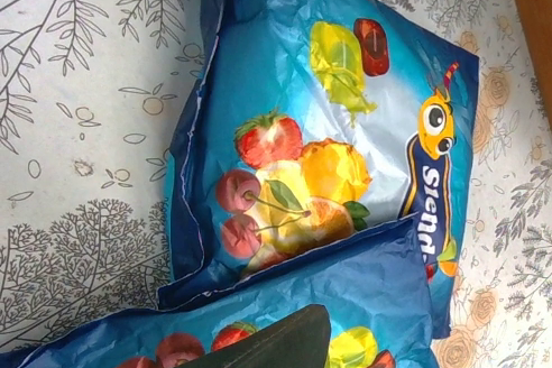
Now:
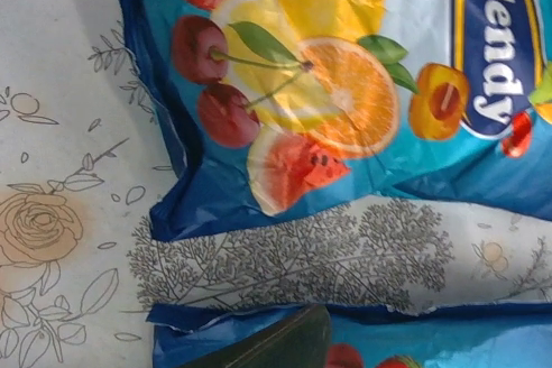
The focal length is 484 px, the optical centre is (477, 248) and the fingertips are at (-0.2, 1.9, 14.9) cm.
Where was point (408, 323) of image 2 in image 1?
[228, 296]
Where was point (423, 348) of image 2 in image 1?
[250, 310]
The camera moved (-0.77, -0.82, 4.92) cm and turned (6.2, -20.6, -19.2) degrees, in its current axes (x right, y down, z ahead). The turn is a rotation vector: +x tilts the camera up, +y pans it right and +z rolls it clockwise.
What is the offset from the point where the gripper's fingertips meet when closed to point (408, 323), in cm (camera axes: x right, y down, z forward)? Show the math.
Match in image 1: (228, 296)
Lens distortion: small
With the camera's turn undone = (228, 296) rotated by (-6.2, 20.6, 19.2) degrees = (407, 292)
Shift in y = 292 - 323 = -31 px
Pixels from centre = 292 - 248 = 44 px
Depth = (focal length * move down - pixels from centre * move ahead) / shift = (484 * (-0.82) - 44 * 4.92) / (-31) = (-396.88 - 216.48) / (-31) = -613.36 / (-31) = 19.8 cm
Right of the camera = (x - centre x) * depth / focal length = (408 - 477) * 19.8 / 484 = -2.8 cm
Down from the camera = (y - centre y) * depth / focal length = (323 - 248) * 19.8 / 484 = 3.1 cm
From the fingertips = (right, down, depth) - fingertips = (-2.8, 3.1, 19.8) - (-0.2, 1.9, 14.9) = (-2.6, 1.2, 4.9) cm
Is that point where the fingertips would close? no
